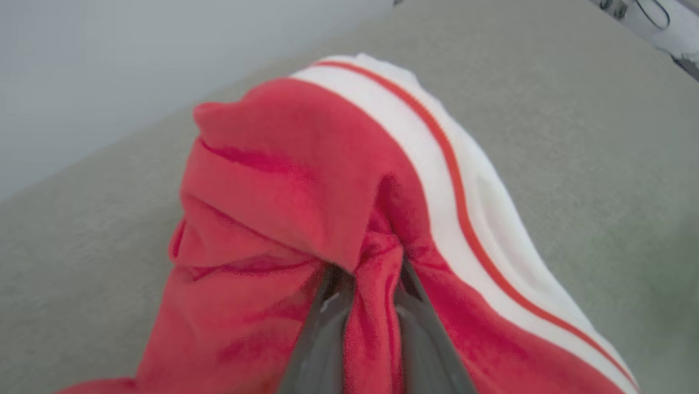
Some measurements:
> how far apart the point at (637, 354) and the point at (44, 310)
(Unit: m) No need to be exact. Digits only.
0.43
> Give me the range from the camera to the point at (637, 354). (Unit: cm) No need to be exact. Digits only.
24
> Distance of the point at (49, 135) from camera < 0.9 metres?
yes
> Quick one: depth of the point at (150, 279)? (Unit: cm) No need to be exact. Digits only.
23
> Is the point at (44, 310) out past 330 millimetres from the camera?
no
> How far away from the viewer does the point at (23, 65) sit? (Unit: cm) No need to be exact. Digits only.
30
